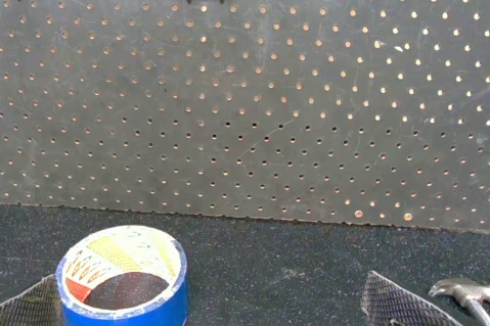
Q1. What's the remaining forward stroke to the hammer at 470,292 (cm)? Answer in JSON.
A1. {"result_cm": 12.1}

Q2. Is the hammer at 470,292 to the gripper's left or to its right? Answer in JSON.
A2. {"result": "right"}

